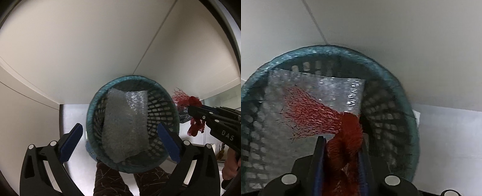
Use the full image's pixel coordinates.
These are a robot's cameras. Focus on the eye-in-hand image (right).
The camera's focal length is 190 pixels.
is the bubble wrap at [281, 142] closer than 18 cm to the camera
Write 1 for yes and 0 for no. 0
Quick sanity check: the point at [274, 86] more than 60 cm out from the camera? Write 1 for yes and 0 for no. 0
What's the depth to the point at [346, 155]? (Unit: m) 0.112
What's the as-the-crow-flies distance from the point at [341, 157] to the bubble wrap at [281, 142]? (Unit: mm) 261
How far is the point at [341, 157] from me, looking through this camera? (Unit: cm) 11.1
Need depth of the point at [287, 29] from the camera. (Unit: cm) 24.4
